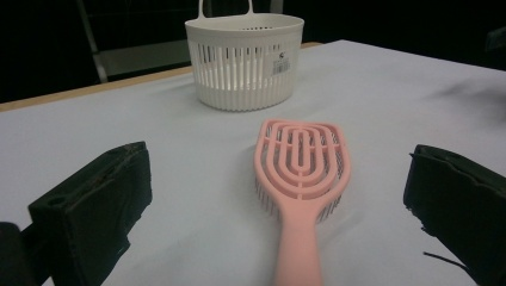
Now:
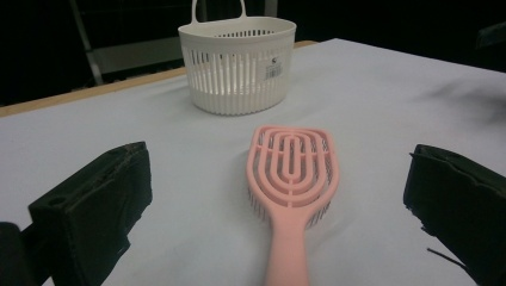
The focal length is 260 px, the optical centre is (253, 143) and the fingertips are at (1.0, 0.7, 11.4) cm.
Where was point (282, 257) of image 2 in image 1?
[293, 250]
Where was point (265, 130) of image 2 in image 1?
[273, 123]
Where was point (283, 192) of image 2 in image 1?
[292, 184]
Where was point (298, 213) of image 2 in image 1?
[309, 206]
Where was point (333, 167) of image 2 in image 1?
[344, 159]
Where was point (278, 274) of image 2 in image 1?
[289, 268]
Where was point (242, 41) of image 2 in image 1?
[250, 34]
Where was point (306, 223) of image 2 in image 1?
[316, 216]
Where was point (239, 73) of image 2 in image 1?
[246, 67]
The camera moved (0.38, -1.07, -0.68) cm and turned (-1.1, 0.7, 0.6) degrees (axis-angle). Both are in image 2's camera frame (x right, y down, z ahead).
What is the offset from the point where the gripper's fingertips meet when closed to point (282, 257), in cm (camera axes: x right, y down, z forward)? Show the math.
Same point in image 1: (293, 250)
Lens distortion: small, but there's too little parallax to triangulate reliably
Depth by eye ≈ 14.9 cm
Right of the camera = (x − centre x) × depth ÷ focal length = (282 − 253) × 14.9 ÷ 260 = 1.7 cm
Down from the camera = (y − centre y) × depth ÷ focal length = (257 − 143) × 14.9 ÷ 260 = 6.5 cm
Offset = (right, down, depth) − fingertips = (1.7, 6.5, 14.9) − (1.0, 0.7, 11.4) = (0.7, 5.8, 3.5) cm
Between the fingers? no
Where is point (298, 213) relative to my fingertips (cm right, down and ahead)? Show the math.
Same point in image 1: (309, 206)
Lens distortion: small
With the camera's turn undone = (309, 206) rotated by (1.1, -0.7, -0.6) degrees = (306, 200)
Disparity in y = 200 − 213 = -13 px
Pixels from centre = 200 − 143 = 57 px
Depth = (focal length × move down − pixels from centre × move ahead) ÷ disparity = (260 × (-1.07) − 57 × (-0.68)) ÷ (-13) = (-278.2 − (-38.76)) ÷ (-13) = -239.44 ÷ (-13) = 18.4 cm
Right of the camera = (x − centre x) × depth ÷ focal length = (298 − 253) × 18.4 ÷ 260 = 3.2 cm
Down from the camera = (y − centre y) × depth ÷ focal length = (213 − 143) × 18.4 ÷ 260 = 5.0 cm
Offset = (right, down, depth) − fingertips = (3.2, 5.0, 18.4) − (1.0, 0.7, 11.4) = (2.2, 4.3, 7.0) cm
Between the fingers? no
